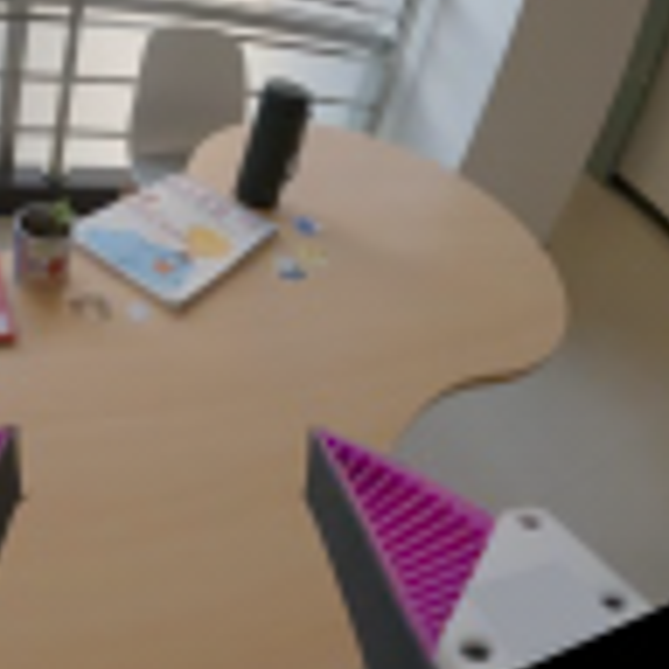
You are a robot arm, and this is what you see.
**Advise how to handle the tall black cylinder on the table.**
Grip it around its middle and keep it upright.

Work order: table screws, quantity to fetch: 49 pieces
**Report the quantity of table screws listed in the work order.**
49 pieces

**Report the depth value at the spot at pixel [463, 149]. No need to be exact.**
7 feet

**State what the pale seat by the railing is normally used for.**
Sitting on.

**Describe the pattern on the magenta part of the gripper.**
It has a row of parallel ridges or slats with dark gaps between them.

